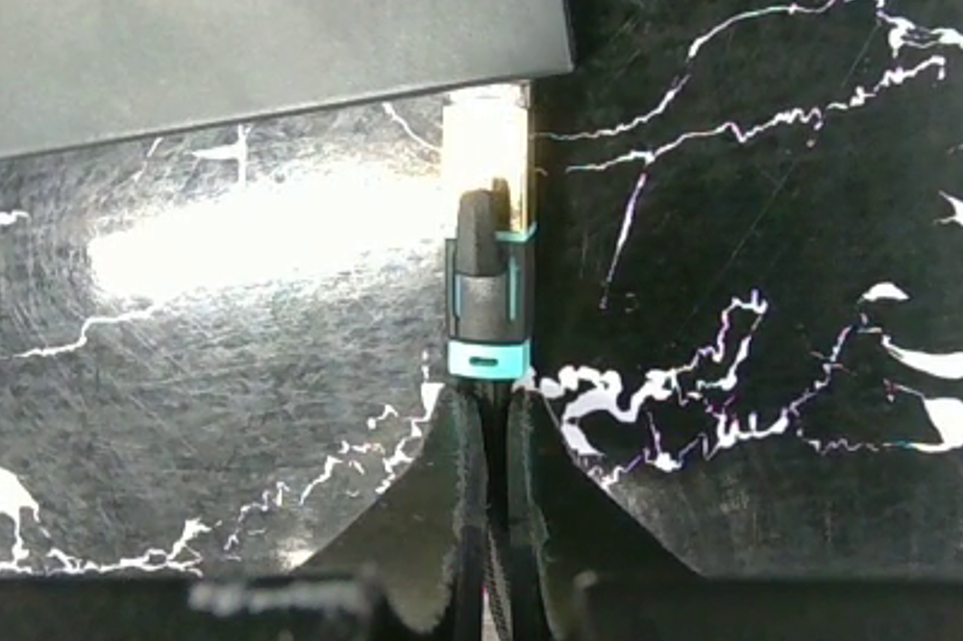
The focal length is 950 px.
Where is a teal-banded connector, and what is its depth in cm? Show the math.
Location: (487, 167)
Opposite edges: (487, 88), (493, 382)
Span in the image = √((493 - 487)² + (382 - 88)²) = 294 px
Actual span ≈ 4.1 cm
Distance from the camera = focal length × actual span / span in the image = 950 × 4.1 / 294 = 13.2 cm
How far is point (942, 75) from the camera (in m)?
0.135
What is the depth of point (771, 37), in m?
0.136
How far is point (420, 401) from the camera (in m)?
0.156
